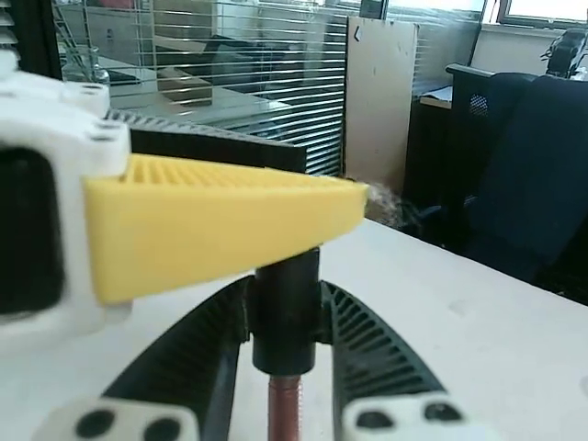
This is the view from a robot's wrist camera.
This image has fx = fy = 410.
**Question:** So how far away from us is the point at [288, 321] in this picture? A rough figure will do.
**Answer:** ~13cm

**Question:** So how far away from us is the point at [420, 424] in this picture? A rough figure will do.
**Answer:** ~7cm

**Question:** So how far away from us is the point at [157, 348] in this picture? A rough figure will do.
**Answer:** ~10cm

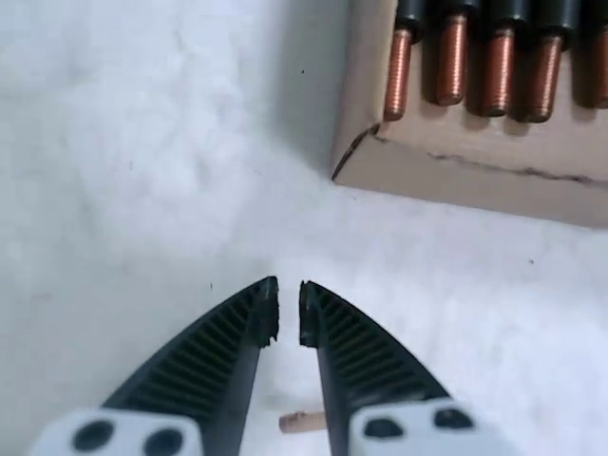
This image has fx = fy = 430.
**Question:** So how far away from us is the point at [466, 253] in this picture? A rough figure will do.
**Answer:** ~16cm

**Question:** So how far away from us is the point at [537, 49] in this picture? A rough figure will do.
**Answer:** ~16cm

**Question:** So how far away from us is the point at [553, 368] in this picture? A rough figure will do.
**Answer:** ~16cm

